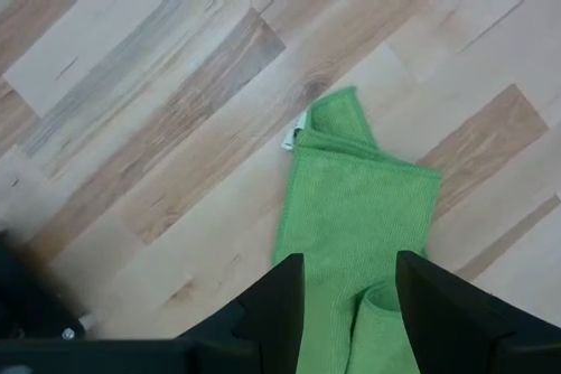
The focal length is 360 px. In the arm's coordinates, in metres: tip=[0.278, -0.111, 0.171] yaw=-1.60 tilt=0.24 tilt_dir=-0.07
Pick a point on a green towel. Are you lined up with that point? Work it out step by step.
Green towel: at (362, 195)
Going straight down, the gripper lands at: (327, 207)
Offset right in the image ≈ 0.026 m
Offset up in the image ≈ 0.009 m
Image right, in the arm's axes = (cos(yaw), sin(yaw)) = (cos(-1.60), sin(-1.60)) = (-0.029, -1.000)
Image up, in the arm's axes = (-sin(yaw), cos(yaw)) = (1.000, -0.029)
Move = offset right · image right + offset up · image up = 0.026 · (-0.029, -1.000) + 0.009 · (1.000, -0.029) = (0.008, -0.026) m
New position = tip + move = (0.278, -0.111) + (0.008, -0.026) = (0.286, -0.137) m
Length of the move = √(0.008² + (-0.026)²) = 0.027 m
Lined up (within 0.02 m)? 0.027 ≥ 0.02, so no
